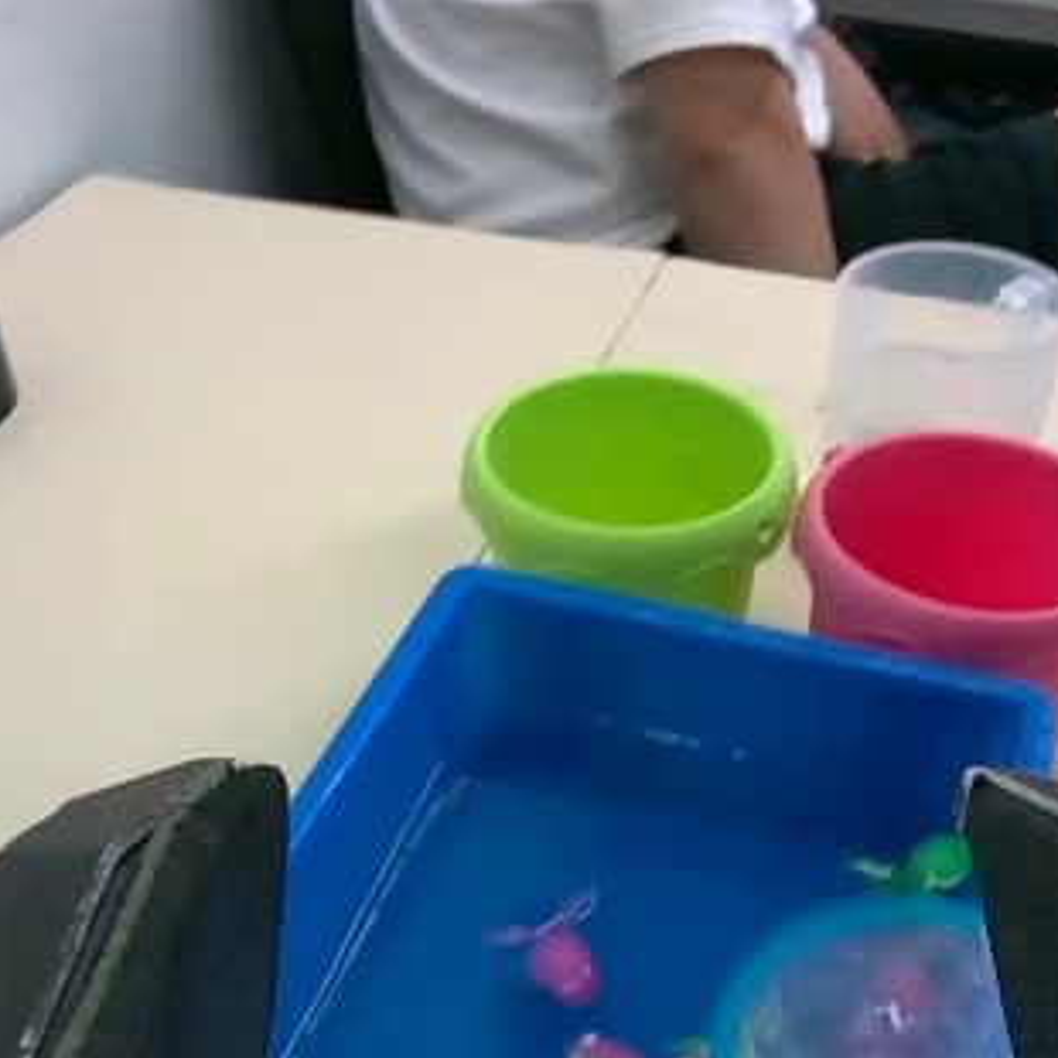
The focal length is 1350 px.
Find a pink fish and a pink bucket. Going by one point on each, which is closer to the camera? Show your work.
Pink fish: pixel (564, 970), depth ≈ 38.6 cm
Pink bucket: pixel (967, 547), depth ≈ 49.8 cm
Depths: 38.6 < 49.8
Closer: pink fish
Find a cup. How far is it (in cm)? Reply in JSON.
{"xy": [981, 366], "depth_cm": 51.1}
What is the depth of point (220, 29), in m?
0.996
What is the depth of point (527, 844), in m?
0.438
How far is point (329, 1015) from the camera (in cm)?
38.6
